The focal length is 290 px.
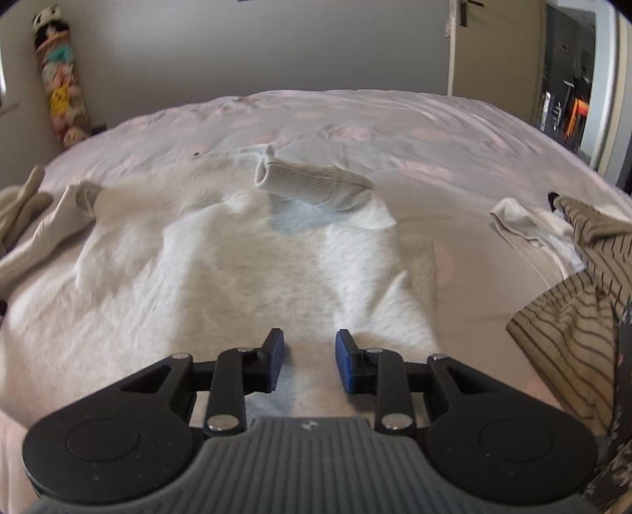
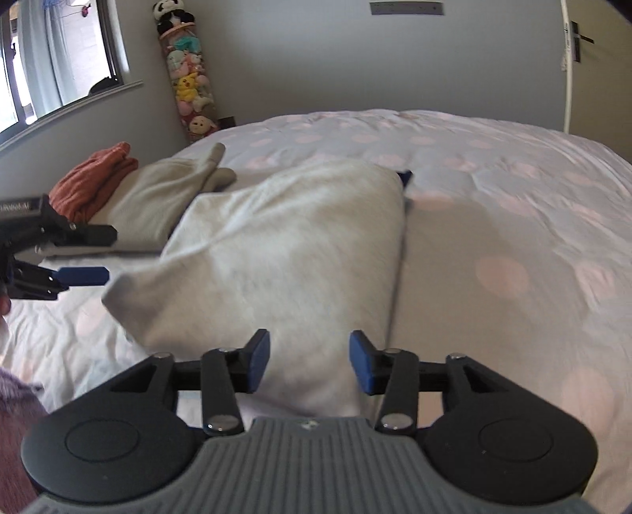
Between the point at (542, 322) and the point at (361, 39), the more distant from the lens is the point at (361, 39).
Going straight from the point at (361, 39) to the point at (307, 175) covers 167 cm.
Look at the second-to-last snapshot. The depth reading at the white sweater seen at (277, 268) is 22 cm.
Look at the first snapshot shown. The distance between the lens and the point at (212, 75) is 146 cm.
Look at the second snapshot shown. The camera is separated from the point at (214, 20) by 147 cm.
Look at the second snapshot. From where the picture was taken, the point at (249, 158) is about 73 cm away.
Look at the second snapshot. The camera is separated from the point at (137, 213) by 46 cm.
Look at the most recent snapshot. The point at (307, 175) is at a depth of 35 cm.
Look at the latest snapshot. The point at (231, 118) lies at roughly 199 cm from the camera.
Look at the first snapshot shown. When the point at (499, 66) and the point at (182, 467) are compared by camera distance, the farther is the point at (499, 66).
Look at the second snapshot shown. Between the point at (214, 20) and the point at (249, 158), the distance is 170 cm.
